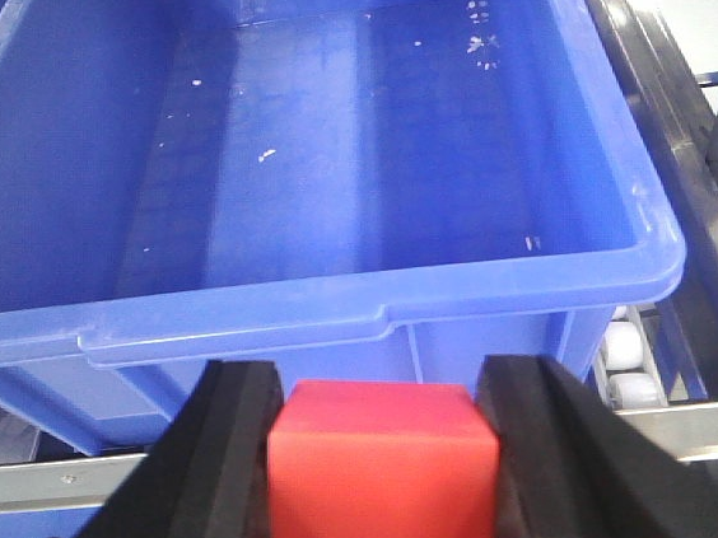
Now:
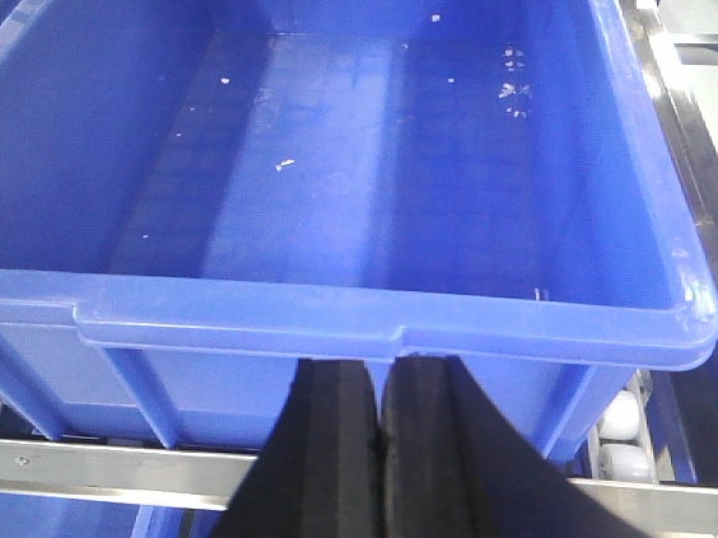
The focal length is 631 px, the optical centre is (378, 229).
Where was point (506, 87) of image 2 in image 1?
[473, 40]
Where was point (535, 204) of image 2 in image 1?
[516, 154]
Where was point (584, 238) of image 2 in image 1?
[560, 184]
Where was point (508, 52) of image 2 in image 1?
[471, 4]
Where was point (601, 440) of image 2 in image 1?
[608, 372]
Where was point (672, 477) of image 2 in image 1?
[685, 396]
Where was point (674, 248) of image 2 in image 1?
[632, 186]
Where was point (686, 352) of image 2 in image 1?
[653, 285]
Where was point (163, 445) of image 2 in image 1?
hidden
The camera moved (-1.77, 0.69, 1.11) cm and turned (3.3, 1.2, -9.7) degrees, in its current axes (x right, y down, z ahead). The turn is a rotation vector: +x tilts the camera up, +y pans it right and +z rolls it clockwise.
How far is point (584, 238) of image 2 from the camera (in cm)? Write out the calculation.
In image 1: (560, 184)
Lens distortion: small
Without the rotation = (560, 184) rotated by (-3.3, -1.2, 9.7) degrees = (548, 250)
Shift in x = 548 − 584 = -36 px
Pixels from centre = 548 − 378 = 170 px
Depth = (focal length × move right − pixels from centre × move ahead) / shift = (631 × (-1.77) − 170 × 1.11) / (-36) = (-1116.87 − 188.7) / (-36) = -1305.57 / (-36) = 36.3 cm
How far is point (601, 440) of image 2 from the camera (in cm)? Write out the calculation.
In image 1: (608, 372)
Lens distortion: small
Without the rotation = (608, 372) rotated by (-3.3, -1.2, 9.7) degrees = (566, 446)
Shift in x = 566 − 601 = -35 px
Pixels from centre = 566 − 378 = 188 px
Depth = (focal length × move right − pixels from centre × move ahead) / shift = (631 × (-1.77) − 188 × 1.11) / (-35) = (-1116.87 − 208.68) / (-35) = -1325.55 / (-35) = 37.9 cm
